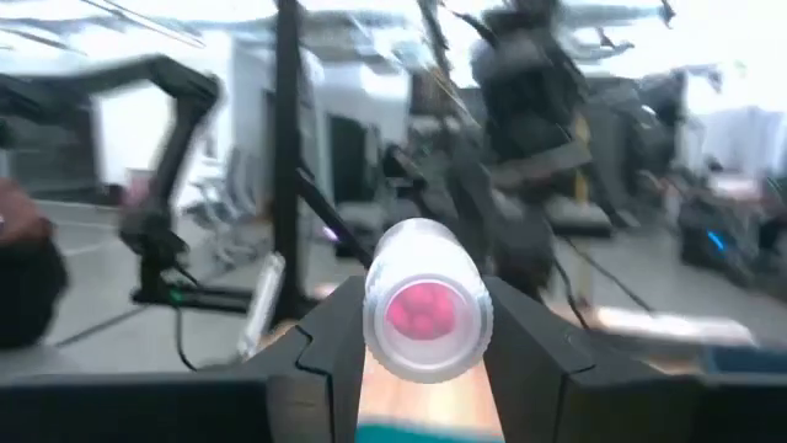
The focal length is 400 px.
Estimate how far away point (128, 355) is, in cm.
202.3
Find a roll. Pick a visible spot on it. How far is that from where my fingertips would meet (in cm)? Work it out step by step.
Where the fingertips would meet: pixel (429, 290), depth ≈ 10.9 cm
Roll: pixel (427, 310), depth ≈ 9.0 cm
Forward = object depth - fingertip depth = 9.0 - 10.9 = -1.9 cm
Right of the fingertips ≈ -0.2 cm
Down from the fingertips ≈ 0.1 cm
Distance = sqrt(forward^2 + right^2 + down^2) = sqrt((-1.9)^2 + (-0.2)^2 + 0.1^2) = 1.9 cm
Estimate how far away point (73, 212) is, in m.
4.20
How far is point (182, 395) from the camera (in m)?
0.03
